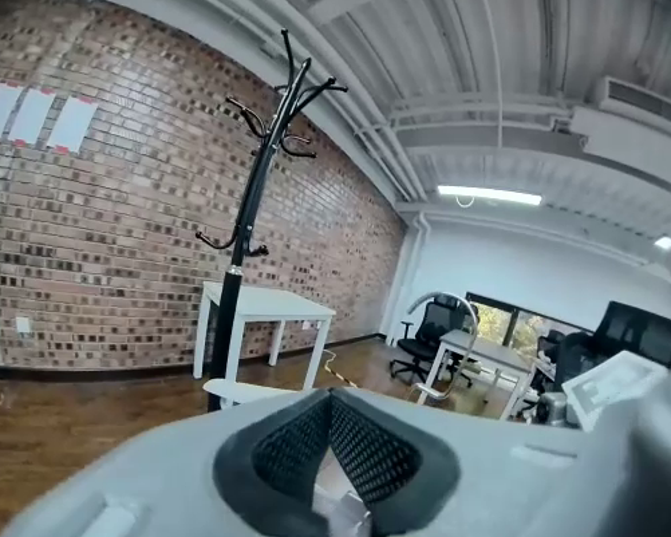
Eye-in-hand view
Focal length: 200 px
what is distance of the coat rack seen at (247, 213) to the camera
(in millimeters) 526 mm.
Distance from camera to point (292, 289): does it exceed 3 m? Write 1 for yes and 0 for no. 0
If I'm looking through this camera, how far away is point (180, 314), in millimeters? 1173 mm.
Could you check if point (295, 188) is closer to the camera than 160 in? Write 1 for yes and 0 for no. 1
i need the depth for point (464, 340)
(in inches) 69.2 in.
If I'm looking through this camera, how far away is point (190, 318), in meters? 1.236 m.
